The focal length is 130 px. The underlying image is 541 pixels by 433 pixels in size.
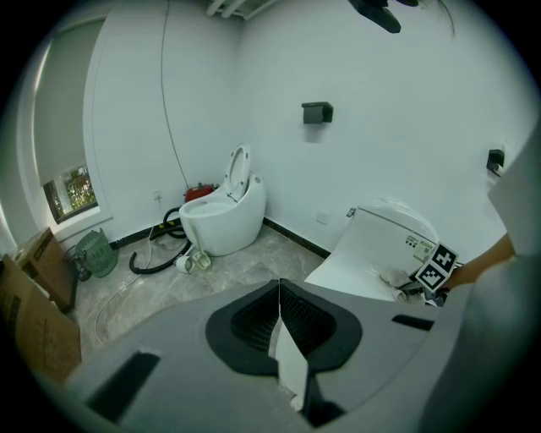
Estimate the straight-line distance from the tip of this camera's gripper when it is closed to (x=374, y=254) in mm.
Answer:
530

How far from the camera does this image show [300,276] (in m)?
0.857

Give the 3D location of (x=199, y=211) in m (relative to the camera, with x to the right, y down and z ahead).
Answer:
(-0.580, -0.038, 0.922)

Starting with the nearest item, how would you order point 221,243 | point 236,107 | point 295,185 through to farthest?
point 221,243 → point 295,185 → point 236,107

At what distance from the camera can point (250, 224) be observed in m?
0.964

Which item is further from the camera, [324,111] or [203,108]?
[203,108]

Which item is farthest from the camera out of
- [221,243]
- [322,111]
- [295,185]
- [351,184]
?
[295,185]

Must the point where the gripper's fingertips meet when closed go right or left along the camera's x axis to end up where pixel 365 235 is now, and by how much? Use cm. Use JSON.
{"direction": "right", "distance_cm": 37.4}

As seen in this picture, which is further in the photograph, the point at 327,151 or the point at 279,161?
the point at 279,161

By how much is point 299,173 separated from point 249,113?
80.2 cm

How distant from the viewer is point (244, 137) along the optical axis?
118.5cm

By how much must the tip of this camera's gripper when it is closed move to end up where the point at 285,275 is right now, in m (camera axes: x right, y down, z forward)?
(0.076, 0.369, 0.756)

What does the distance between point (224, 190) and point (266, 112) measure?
0.772 metres

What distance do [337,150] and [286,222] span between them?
75.1 centimetres

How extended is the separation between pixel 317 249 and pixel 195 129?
1.637m

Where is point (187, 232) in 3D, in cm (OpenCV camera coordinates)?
(-59.9, 11.4, 78.2)

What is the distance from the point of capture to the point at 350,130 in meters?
0.603

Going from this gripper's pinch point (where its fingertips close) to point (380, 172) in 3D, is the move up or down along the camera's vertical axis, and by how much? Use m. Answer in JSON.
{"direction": "up", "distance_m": 0.307}

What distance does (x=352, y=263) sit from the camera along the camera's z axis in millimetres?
404

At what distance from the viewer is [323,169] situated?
31.75 inches

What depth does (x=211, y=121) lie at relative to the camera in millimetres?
1071

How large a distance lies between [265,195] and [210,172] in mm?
801

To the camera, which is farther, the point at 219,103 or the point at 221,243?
the point at 219,103

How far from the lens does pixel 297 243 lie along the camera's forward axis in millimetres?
1180

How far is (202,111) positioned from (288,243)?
1.582 meters

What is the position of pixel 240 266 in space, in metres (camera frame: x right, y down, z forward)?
(-0.248, 0.376, 0.900)

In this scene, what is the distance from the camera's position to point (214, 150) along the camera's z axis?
123.0 centimetres
